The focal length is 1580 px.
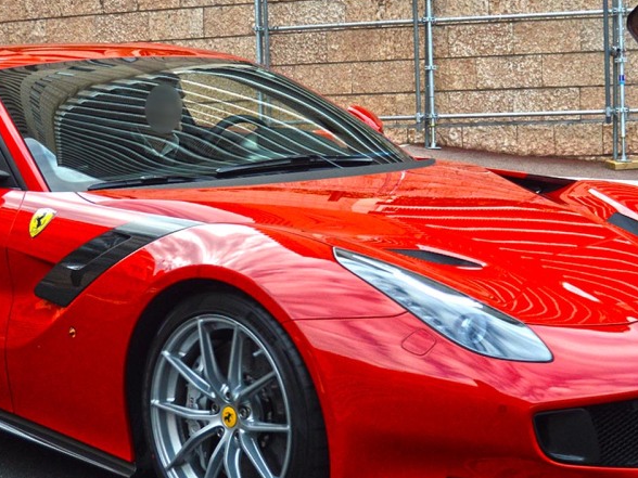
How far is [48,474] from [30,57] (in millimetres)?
1399

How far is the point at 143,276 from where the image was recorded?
4.14 m

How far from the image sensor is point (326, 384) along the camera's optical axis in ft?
12.1

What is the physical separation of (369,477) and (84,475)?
4.20 ft

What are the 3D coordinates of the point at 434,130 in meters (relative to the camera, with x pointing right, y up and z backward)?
(1.22, 1.15, -16.70)

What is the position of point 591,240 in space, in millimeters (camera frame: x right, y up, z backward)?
(761, -3, -4406)

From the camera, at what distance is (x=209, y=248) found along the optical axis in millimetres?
4033

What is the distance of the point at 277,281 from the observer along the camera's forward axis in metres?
3.85

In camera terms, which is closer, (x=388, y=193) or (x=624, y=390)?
(x=624, y=390)

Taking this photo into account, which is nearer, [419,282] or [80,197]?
[419,282]

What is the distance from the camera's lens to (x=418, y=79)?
1669 centimetres

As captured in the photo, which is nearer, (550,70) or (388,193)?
(388,193)

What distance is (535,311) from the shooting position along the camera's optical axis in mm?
3802

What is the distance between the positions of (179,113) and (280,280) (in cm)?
127

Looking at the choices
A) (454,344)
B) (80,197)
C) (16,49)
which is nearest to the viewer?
(454,344)

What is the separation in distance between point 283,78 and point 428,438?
2.39 metres

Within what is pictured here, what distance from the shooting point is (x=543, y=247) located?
13.9 feet

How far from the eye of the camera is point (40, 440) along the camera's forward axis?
443 cm

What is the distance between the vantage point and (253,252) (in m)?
3.96

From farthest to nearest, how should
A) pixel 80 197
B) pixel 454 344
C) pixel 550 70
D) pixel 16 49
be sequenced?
pixel 550 70 > pixel 16 49 > pixel 80 197 > pixel 454 344

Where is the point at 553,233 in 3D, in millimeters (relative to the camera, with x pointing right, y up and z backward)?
(655, 15, -4402)

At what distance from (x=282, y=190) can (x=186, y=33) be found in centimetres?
1328

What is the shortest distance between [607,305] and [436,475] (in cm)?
65
